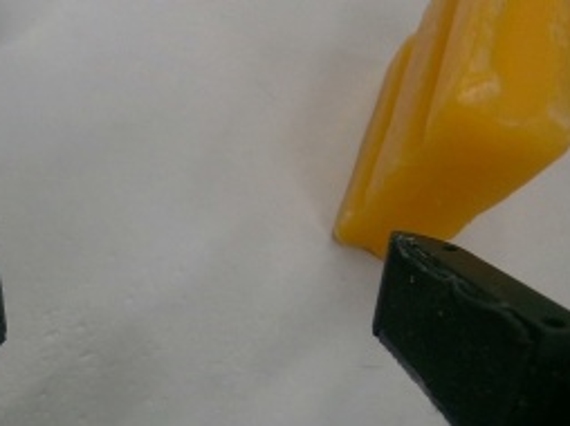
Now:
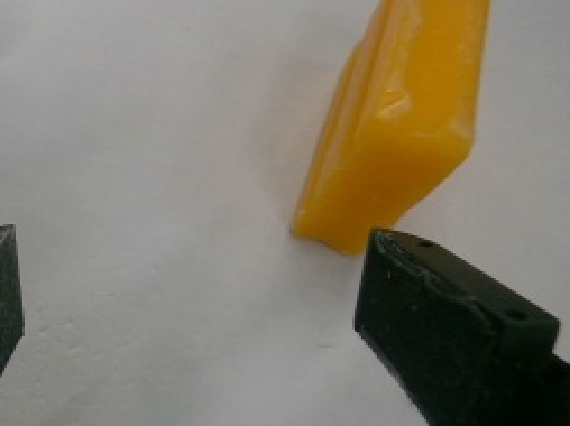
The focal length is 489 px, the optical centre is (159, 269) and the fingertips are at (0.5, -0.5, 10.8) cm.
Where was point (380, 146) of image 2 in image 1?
[460, 136]
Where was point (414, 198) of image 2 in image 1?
[489, 200]
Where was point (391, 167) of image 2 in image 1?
[469, 161]
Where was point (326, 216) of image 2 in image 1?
[376, 219]
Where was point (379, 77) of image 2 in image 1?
[457, 58]
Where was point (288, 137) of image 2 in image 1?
[330, 134]
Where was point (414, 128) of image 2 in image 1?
[502, 116]
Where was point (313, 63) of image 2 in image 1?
[357, 58]
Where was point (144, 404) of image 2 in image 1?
[161, 423]
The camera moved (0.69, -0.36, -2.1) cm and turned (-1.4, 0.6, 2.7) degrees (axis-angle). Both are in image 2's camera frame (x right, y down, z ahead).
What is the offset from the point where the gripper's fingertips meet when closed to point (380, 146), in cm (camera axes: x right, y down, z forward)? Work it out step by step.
Same point in image 1: (460, 136)
Lens distortion: small
Corrected for the turn = (460, 136) rotated by (1.4, -0.6, -2.7) degrees = (448, 110)
Shift in x = 448 - 380 = 68 px
Pixels from centre = 448 - 159 = 289 px
Depth = (focal length × move right - pixels from centre × move ahead) / shift = (489 × 0.69 - 289 × (-2.1)) / 68 = (337.41 - (-606.9)) / 68 = 944.31 / 68 = 13.9 cm
Right of the camera = (x - centre x) × depth / focal length = (380 - 159) × 13.9 / 489 = 6.3 cm
Down from the camera = (y - centre y) × depth / focal length = (146 - 269) × 13.9 / 489 = -3.5 cm
From the fingertips = (right, down, depth) - fingertips = (6.3, -3.5, 13.9) - (0.5, -0.5, 10.8) = (5.8, -3.0, 3.1) cm
Between the fingers? no
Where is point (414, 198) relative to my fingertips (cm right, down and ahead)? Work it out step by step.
Same point in image 1: (489, 200)
Lens distortion: small
Corrected for the turn = (489, 200) rotated by (1.4, -0.6, -2.7) degrees = (479, 173)
Shift in x = 479 - 414 = 65 px
Pixels from centre = 479 - 159 = 320 px
Depth = (focal length × move right - pixels from centre × move ahead) / shift = (489 × 0.69 - 320 × (-2.1)) / 65 = (337.41 - (-672)) / 65 = 1009.41 / 65 = 15.5 cm
Right of the camera = (x - centre x) × depth / focal length = (414 - 159) × 15.5 / 489 = 8.1 cm
Down from the camera = (y - centre y) × depth / focal length = (198 - 269) × 15.5 / 489 = -2.3 cm
From the fingertips = (right, down, depth) - fingertips = (8.1, -2.3, 15.5) - (0.5, -0.5, 10.8) = (7.6, -1.8, 4.7) cm
Between the fingers? no
